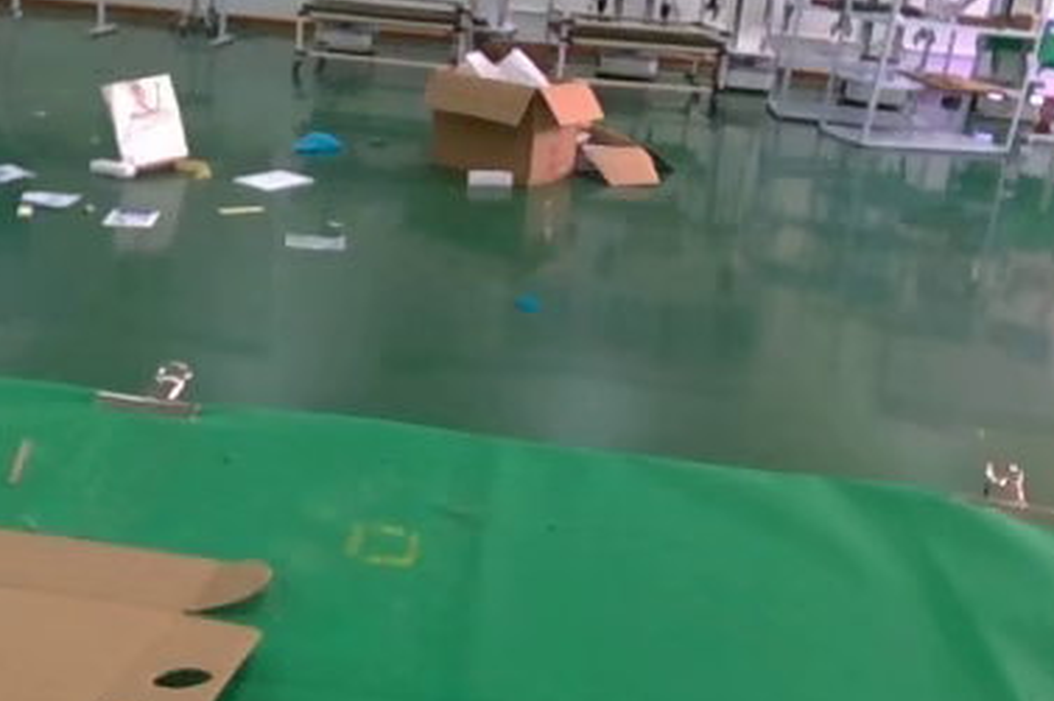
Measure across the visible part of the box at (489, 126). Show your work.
Real size ≈ 57.8 cm
Opposite edges: (431, 121), (576, 135)
Size in the image = √((576 - 431)² + (135 - 121)²) = 146 px
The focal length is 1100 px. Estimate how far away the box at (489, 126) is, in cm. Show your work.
Depth = focal length × real size / size in the image = 1100 × 57.8 / 146 = 435.5 cm
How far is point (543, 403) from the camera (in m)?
2.702
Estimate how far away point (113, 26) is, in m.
6.257
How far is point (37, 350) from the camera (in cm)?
269.4
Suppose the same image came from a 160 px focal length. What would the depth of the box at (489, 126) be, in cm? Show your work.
Depth = focal length × real size / size in the image = 160 × 57.8 / 146 = 63.3 cm
